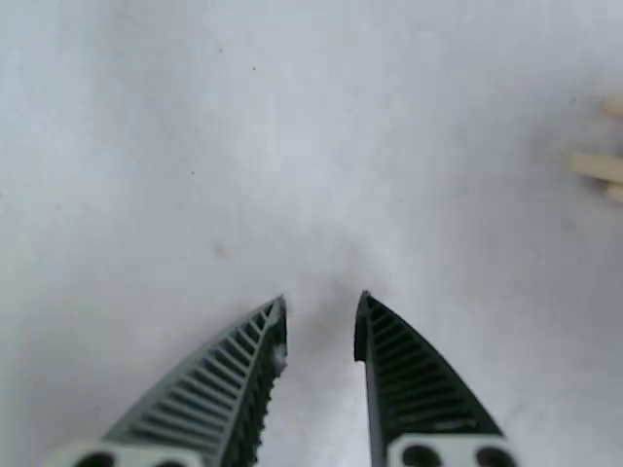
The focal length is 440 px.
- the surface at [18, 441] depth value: 7.0 in
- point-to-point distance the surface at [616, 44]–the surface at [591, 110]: 0.9 in
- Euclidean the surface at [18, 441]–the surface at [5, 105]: 5.5 in
